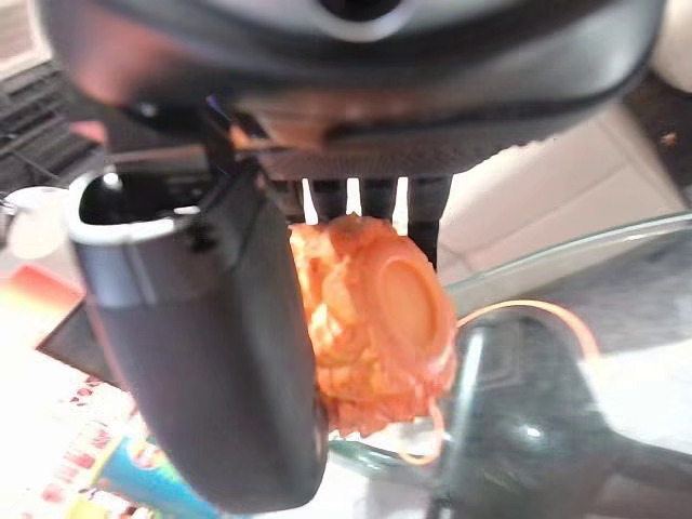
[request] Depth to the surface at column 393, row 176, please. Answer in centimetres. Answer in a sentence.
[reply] I'd say 7.7 cm.
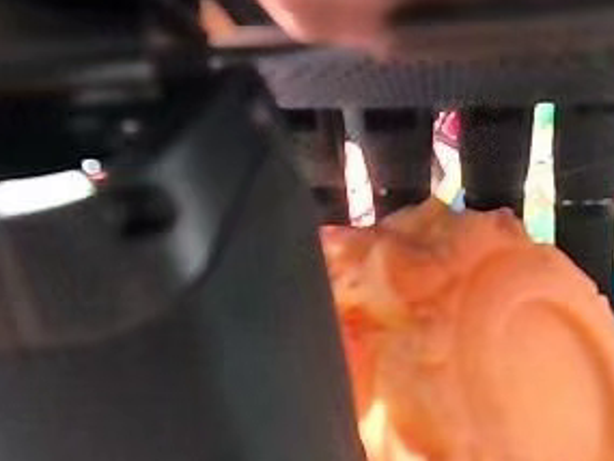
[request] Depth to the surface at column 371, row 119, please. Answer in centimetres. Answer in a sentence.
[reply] I'd say 12.4 cm.
